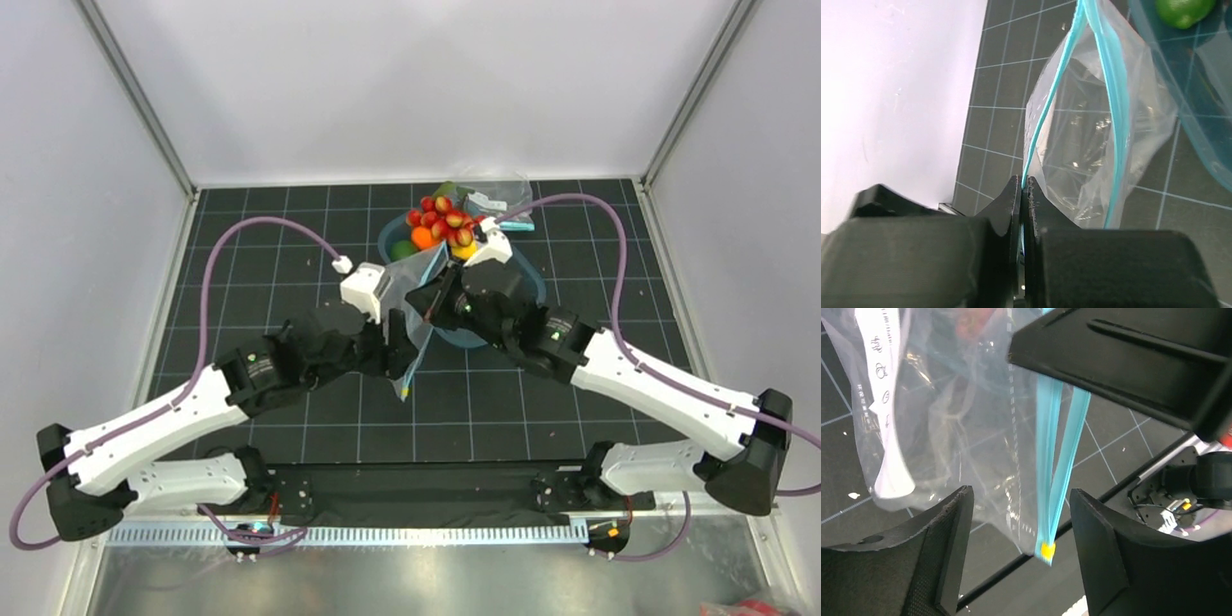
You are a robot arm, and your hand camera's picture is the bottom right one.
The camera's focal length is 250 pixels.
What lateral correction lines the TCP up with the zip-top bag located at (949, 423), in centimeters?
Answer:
My estimate is 10.7 centimeters left.
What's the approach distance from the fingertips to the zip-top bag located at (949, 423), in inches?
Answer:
It's 7.7 inches.
